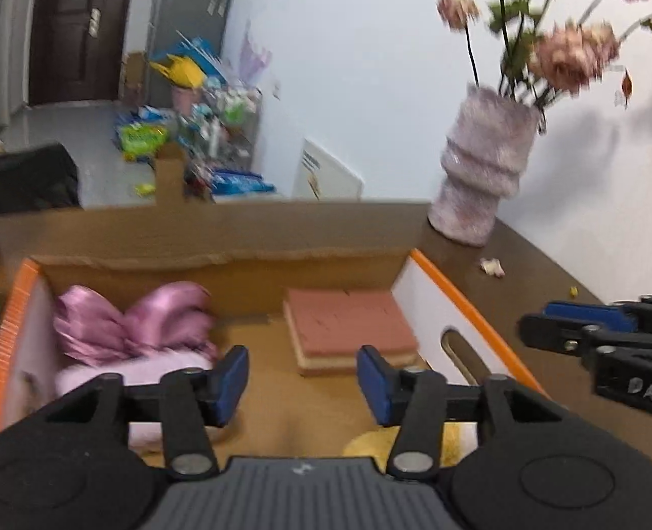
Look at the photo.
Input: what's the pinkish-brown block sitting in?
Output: It is sitting in the open cardboard box.
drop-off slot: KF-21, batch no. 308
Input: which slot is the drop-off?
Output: Slot KF-21
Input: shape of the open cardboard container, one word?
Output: Rectangular
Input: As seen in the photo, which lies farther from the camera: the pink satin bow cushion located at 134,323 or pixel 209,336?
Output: Pixel 209,336.
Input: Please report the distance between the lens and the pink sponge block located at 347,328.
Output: About 29.5 centimetres.
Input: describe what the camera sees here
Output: A black gripper with blue-tipped fingers is over an open cardboard box holding a shiny pink bow and a brick-coloured block, with a vase of flowers on the brown table behind it and clutter on the floor in the background.
